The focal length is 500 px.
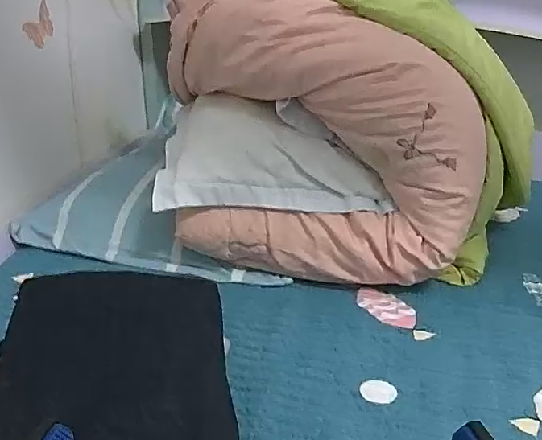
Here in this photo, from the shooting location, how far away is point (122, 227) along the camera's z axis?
2.629ft

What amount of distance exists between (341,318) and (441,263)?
0.17 m

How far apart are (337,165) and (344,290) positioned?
18.7 centimetres

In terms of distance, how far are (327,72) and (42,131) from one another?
1.829ft

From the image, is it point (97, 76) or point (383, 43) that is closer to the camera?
point (383, 43)

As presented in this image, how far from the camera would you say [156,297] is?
541 mm

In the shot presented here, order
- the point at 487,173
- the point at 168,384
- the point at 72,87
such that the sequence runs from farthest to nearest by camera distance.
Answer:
the point at 72,87 > the point at 487,173 > the point at 168,384

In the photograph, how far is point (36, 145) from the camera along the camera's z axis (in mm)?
862

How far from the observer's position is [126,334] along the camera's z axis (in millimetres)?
499

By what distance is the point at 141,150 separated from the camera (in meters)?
1.03

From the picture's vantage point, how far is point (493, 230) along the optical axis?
3.030 feet

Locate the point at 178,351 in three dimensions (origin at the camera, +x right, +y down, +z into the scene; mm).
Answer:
(-96, 135, 490)

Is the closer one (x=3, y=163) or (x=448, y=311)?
(x=448, y=311)

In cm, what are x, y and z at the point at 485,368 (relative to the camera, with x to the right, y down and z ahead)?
(27.3, 18.1, 56.0)

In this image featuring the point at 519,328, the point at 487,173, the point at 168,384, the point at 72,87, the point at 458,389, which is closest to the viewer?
the point at 168,384

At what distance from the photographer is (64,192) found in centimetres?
84.6

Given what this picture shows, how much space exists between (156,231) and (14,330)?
33.9 centimetres

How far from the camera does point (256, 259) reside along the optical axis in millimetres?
736

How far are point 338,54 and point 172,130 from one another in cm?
57.8

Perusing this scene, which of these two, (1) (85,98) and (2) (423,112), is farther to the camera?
(1) (85,98)

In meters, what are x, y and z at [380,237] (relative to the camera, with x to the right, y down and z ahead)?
(0.155, 0.023, 0.688)

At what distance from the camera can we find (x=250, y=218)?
2.362 ft

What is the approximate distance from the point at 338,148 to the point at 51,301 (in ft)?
1.50
